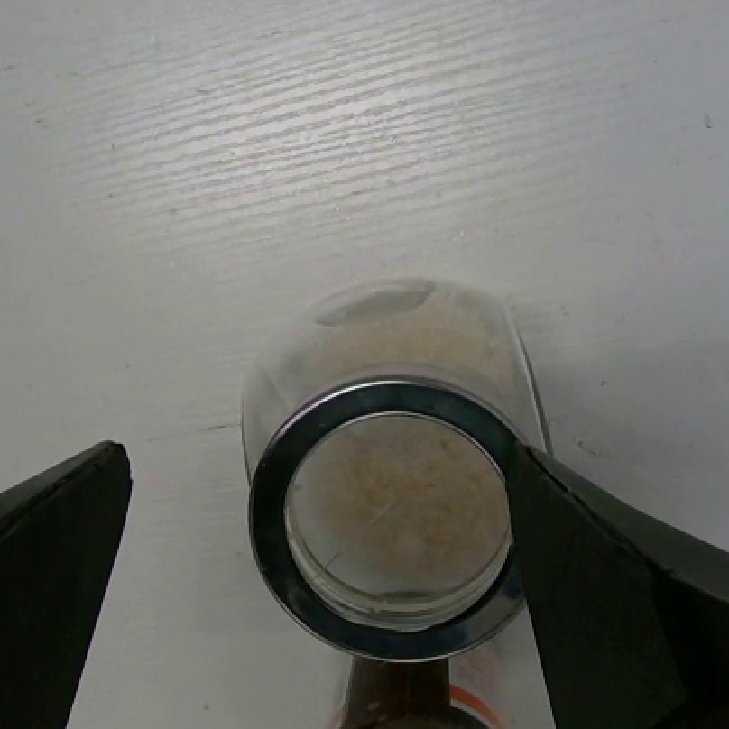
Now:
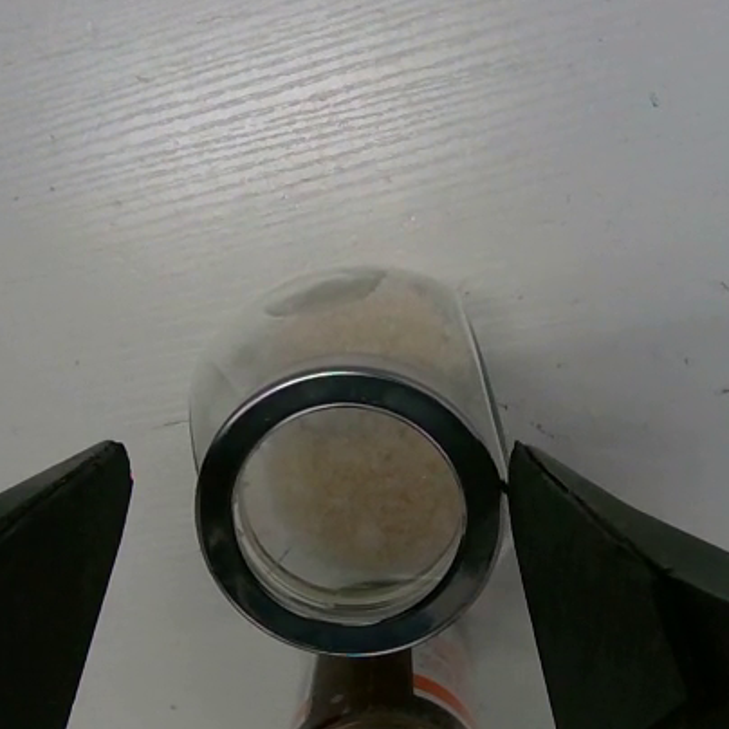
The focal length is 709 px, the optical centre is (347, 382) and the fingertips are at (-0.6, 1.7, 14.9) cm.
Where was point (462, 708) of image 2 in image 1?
[497, 720]
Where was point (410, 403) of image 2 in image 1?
[462, 413]
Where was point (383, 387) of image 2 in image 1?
[435, 396]
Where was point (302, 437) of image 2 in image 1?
[344, 446]
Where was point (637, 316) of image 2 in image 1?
[684, 336]
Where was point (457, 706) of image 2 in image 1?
[491, 718]
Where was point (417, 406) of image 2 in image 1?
[469, 416]
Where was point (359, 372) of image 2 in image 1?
[411, 381]
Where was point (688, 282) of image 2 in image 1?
out of view
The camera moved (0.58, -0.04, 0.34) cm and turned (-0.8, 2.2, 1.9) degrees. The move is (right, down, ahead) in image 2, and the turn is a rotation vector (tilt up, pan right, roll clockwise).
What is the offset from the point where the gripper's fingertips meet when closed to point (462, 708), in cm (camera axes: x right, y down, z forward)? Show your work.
Match in image 1: (497, 720)
Lens distortion: small
Corrected for the turn = (497, 720) rotated by (0.8, -2.2, -1.9) degrees = (479, 701)
Parallax in x = 479 - 462 = 17 px
Pixels from centre = 479 - 347 = 132 px
Depth = (focal length * move right - pixels from centre * move ahead) / parallax = (709 * 0.58 - 132 * 0.34) / 17 = (411.22 - 44.88) / 17 = 366.34 / 17 = 21.5 cm
Right of the camera = (x - centre x) * depth / focal length = (462 - 347) * 21.5 / 709 = 3.5 cm
Down from the camera = (y - centre y) * depth / focal length = (708 - 382) * 21.5 / 709 = 9.9 cm
Offset = (right, down, depth) - fingertips = (3.5, 9.9, 21.5) - (-0.6, 1.7, 14.9) = (4.1, 8.2, 6.6) cm
Between the fingers? no
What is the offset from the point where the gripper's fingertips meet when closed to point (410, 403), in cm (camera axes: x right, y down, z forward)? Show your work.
Match in image 1: (462, 413)
Lens distortion: small
Corrected for the turn = (462, 413) rotated by (0.8, -2.2, -1.9) degrees = (435, 400)
Parallax in x = 435 - 410 = 25 px
Pixels from centre = 435 - 347 = 88 px
Depth = (focal length * move right - pixels from centre * move ahead) / parallax = (709 * 0.58 - 88 * 0.34) / 25 = (411.22 - 29.92) / 25 = 381.3 / 25 = 15.3 cm
Right of the camera = (x - centre x) * depth / focal length = (410 - 347) * 15.3 / 709 = 1.4 cm
Down from the camera = (y - centre y) * depth / focal length = (403 - 382) * 15.3 / 709 = 0.5 cm
Offset = (right, down, depth) - fingertips = (1.4, 0.5, 15.3) - (-0.6, 1.7, 14.9) = (2.0, -1.2, 0.4) cm
Between the fingers? maybe
